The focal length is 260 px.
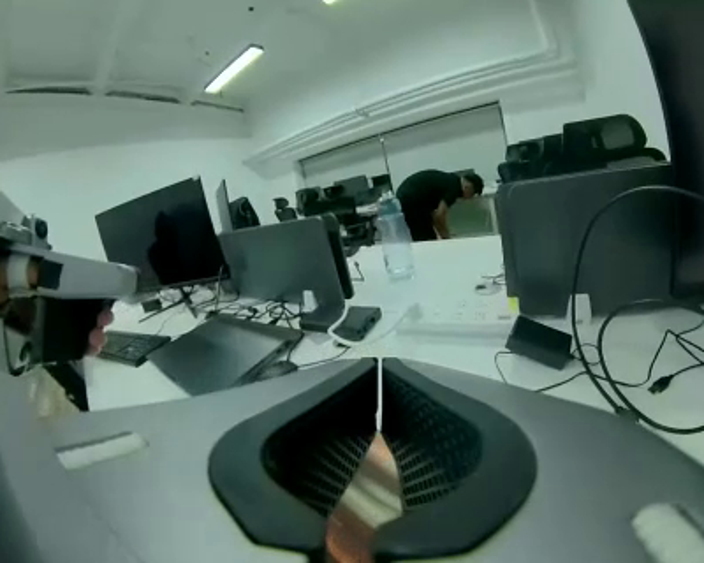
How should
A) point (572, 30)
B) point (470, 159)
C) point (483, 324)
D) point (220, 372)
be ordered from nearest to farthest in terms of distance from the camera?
point (483, 324) < point (220, 372) < point (572, 30) < point (470, 159)

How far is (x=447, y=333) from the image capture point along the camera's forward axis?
46.8 centimetres

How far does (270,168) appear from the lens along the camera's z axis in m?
4.771

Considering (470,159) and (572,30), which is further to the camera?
(470,159)

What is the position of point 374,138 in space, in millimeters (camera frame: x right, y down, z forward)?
(316, -2215, 3692)

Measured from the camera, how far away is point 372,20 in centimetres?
239.8

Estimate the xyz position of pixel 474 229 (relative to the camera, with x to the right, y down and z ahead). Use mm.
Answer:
(1447, -585, 2880)

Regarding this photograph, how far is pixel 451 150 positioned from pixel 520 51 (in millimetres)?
1532

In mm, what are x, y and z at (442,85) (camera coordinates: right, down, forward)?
(1004, -2190, 2349)

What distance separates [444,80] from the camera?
223.8cm

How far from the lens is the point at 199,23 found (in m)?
1.998

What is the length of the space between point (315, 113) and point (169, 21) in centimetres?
237.9

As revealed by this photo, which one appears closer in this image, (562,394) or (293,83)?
(562,394)

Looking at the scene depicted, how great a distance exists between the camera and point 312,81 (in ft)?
11.026

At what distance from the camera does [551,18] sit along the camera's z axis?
1.451 metres

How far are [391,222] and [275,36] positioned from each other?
12.183ft

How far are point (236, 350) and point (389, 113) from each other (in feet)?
11.790

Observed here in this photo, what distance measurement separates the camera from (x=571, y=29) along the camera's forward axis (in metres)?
1.403

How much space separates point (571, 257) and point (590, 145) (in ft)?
2.734

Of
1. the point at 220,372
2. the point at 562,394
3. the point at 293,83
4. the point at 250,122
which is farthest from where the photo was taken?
the point at 250,122

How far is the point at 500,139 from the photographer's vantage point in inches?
106.82

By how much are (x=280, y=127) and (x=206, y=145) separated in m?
1.349

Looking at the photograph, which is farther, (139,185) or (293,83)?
(293,83)
